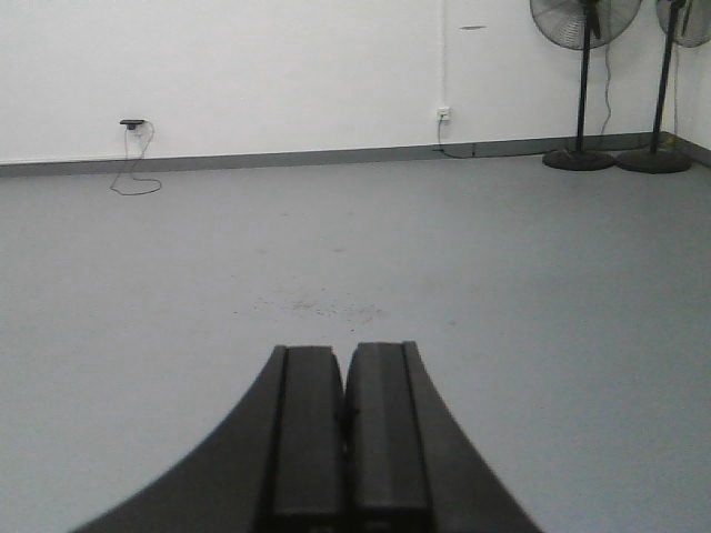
> What is the distance between the white wall at [279, 67] and the point at [502, 173], measured point to point (m)? Round it. Number only.
1.5
> What is the distance between the point at [578, 441] and the point at [197, 148], measured point to point (m)? Round it. Number only.
3.0
> What is the distance between the point at [47, 78] and the point at [26, 454], measured point to point (m)? Round it. Number only.
2.9
> What is the distance between the point at [541, 199] and the point at [584, 255], measured point to point (m)? Round it. Number only.
0.7
> Of the white wall at [279, 67] and the point at [541, 199], which sits deeper in the scene?
white wall at [279, 67]
> What's the z-distance of the point at [197, 148] from the camera (m)? Round it. Number only.
3.7
> The point at [584, 255] — depth (m)? Round it. Number only.
2.2
> In this picture, how far from the camera is the point at [578, 441] (m)? Round it. Number only.
1.3
